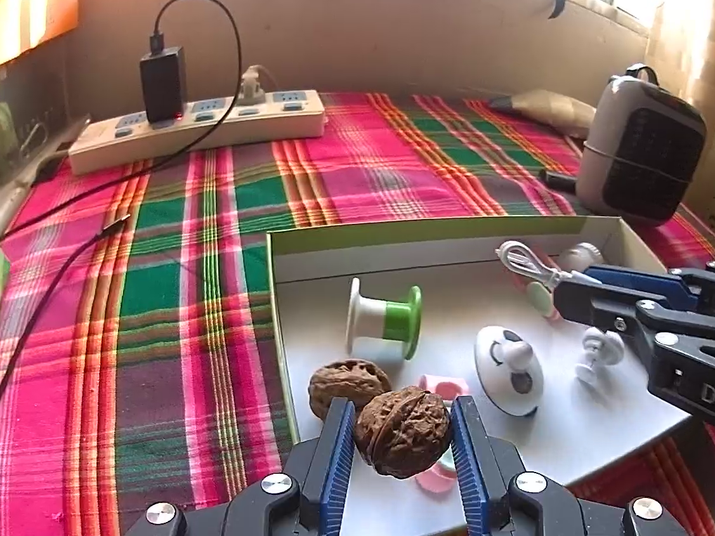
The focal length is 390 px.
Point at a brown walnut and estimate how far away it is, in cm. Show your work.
Position in the image: (402, 431)
Edges: (357, 448), (448, 417)
Size in the image = √((448 - 357)² + (448 - 417)²) = 96 px
Real size ≈ 2.8 cm
Depth = focal length · real size / size in the image = 390 · 2.8 / 96 = 11.4 cm
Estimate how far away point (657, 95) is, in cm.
23.1
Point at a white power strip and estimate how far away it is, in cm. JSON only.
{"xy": [124, 139], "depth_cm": 25.9}
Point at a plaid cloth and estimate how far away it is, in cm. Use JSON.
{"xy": [145, 391], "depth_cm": 14.9}
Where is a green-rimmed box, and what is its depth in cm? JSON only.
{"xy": [575, 434], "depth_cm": 16.8}
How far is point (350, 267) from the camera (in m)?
0.205
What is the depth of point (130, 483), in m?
0.120
